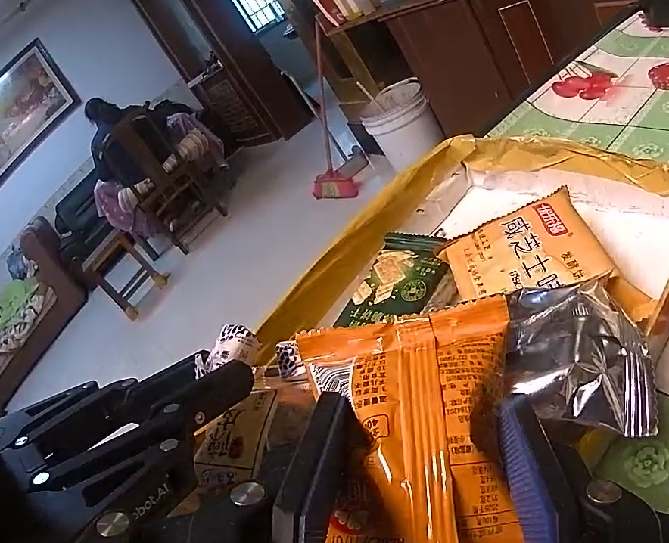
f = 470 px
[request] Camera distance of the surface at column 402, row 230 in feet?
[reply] 1.0 ft.
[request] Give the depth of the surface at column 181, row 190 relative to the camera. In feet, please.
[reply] 10.3 ft.
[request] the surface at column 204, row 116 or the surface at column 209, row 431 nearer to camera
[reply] The surface at column 209, row 431.
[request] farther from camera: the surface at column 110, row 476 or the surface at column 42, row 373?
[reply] The surface at column 42, row 373.
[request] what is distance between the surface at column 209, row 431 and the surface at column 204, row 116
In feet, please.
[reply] 15.3 ft.
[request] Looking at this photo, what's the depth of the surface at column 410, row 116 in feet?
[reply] 5.9 ft.
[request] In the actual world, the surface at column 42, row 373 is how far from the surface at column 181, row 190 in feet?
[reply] 6.9 ft.
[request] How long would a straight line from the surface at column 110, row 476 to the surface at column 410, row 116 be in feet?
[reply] 6.1 ft.
